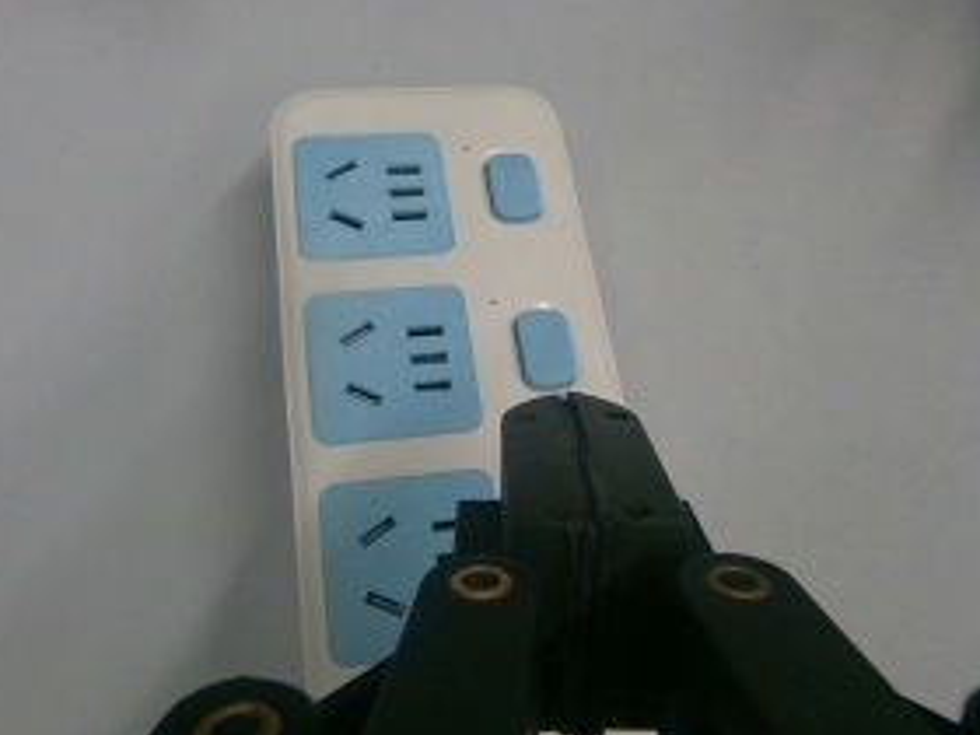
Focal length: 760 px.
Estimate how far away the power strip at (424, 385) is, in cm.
16.4
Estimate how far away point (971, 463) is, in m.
0.20
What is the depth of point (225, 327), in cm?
19.0
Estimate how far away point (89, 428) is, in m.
0.18
